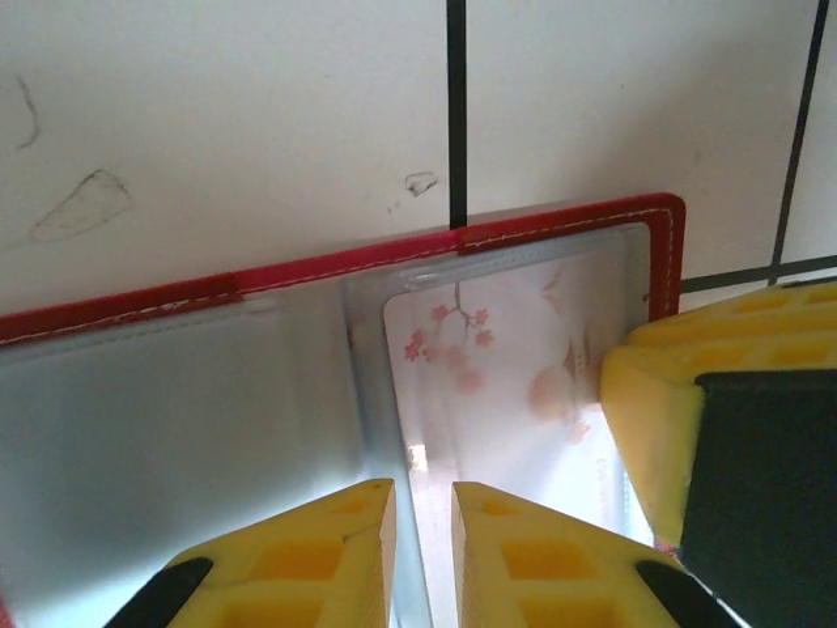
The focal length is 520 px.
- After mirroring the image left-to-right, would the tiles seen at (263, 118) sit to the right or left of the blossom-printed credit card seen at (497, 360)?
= right
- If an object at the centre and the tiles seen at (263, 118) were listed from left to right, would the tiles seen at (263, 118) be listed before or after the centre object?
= before
